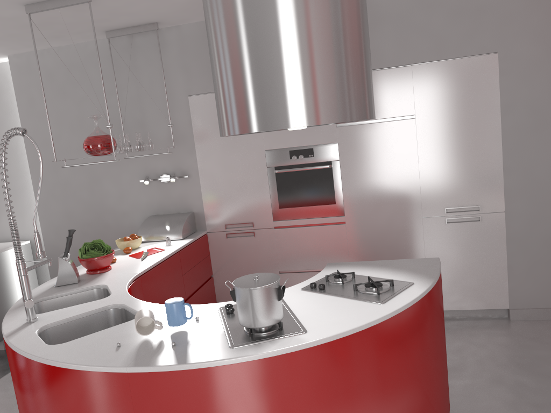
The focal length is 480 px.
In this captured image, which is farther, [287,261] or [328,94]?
[287,261]

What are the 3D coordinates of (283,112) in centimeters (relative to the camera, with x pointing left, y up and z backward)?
(-3, 33, -167)

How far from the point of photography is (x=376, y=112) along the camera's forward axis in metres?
3.68

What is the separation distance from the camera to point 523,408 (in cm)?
262

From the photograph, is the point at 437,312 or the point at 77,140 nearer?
the point at 437,312

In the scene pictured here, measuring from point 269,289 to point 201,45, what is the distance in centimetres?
270

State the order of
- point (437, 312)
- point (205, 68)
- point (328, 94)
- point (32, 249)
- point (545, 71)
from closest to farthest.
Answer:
point (328, 94)
point (437, 312)
point (545, 71)
point (205, 68)
point (32, 249)

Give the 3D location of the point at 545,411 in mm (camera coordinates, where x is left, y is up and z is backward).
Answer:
(-1458, -1106, -2578)

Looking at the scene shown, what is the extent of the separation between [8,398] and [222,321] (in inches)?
93.0

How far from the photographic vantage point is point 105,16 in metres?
3.40

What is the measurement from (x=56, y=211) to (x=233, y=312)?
9.86 ft

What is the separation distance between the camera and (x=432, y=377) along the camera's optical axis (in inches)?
86.0

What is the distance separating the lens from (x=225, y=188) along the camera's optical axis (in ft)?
13.3

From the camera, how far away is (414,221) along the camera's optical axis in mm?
3758

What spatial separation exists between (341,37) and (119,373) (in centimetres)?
143

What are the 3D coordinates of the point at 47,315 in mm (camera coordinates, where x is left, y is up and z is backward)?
(1130, -543, -2366)

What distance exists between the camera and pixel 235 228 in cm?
408

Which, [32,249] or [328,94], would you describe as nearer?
[328,94]

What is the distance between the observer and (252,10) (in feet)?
5.38

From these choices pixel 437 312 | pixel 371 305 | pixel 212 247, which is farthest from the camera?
pixel 212 247

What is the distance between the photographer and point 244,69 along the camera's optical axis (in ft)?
5.57

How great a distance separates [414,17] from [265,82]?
2.32 m

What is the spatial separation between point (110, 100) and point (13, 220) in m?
2.15
